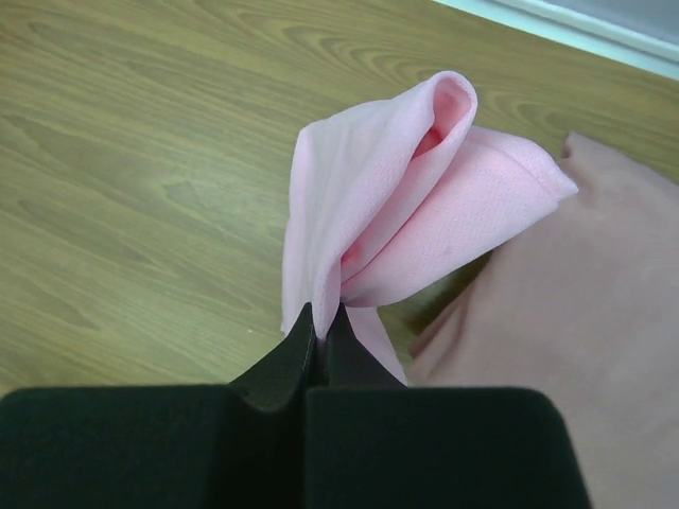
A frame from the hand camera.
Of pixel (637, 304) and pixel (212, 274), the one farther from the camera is pixel (212, 274).
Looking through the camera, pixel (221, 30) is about 37.9 centimetres away.
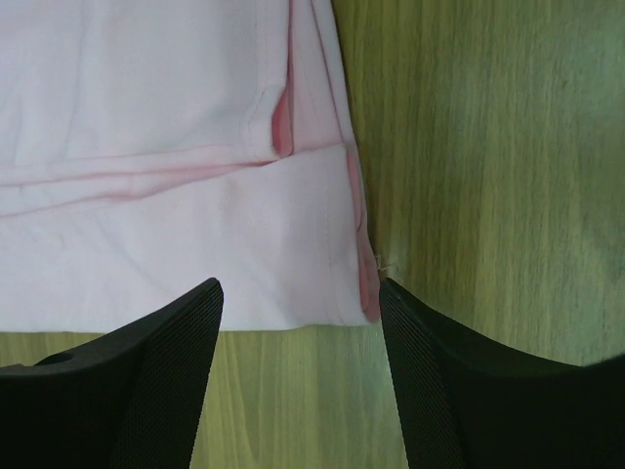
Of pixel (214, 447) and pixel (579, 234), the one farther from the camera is pixel (214, 447).
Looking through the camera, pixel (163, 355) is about 9.0 centimetres away.
